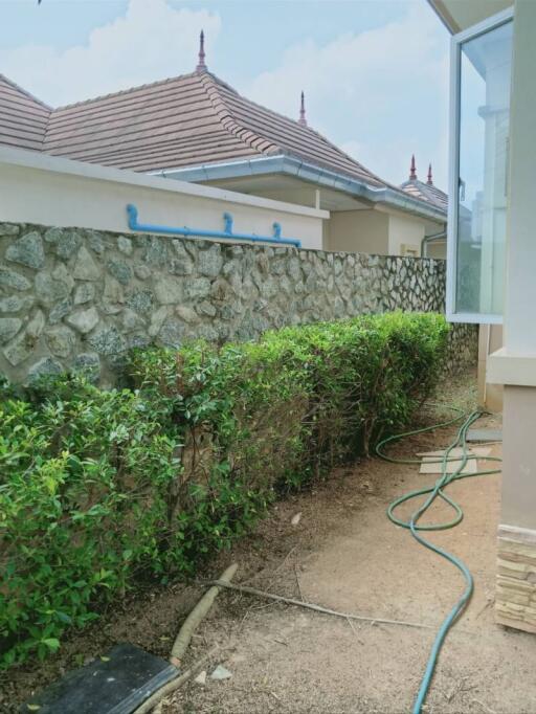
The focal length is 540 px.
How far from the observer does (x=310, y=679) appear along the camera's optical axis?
2.22m

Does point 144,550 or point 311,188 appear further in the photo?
point 311,188

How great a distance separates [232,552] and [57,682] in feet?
4.37

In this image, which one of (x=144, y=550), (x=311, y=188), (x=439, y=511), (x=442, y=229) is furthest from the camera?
(x=442, y=229)

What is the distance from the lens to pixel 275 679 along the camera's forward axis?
7.29 ft

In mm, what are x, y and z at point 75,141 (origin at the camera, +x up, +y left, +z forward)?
(3806, 3398, 9516)

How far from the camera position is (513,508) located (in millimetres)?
2527

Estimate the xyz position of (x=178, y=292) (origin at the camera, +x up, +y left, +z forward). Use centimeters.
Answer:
(50, 70, 420)

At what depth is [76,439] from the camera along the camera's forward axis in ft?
7.90

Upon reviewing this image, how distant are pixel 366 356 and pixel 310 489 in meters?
1.30

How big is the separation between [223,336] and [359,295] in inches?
118

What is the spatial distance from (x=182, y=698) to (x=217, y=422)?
130 centimetres

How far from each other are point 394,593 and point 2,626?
1.89m

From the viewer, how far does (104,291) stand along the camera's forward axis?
141 inches

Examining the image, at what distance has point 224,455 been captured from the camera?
305 cm

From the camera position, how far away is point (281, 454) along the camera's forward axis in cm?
365

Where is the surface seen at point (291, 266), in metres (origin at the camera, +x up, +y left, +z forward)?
(0.96, -0.25, 5.68)

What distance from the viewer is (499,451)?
528 centimetres

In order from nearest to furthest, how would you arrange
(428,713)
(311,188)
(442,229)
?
(428,713) < (311,188) < (442,229)

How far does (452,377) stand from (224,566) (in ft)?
24.0

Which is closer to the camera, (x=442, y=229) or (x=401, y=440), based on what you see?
(x=401, y=440)

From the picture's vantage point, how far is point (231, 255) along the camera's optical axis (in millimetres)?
4785

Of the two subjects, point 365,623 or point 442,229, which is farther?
point 442,229
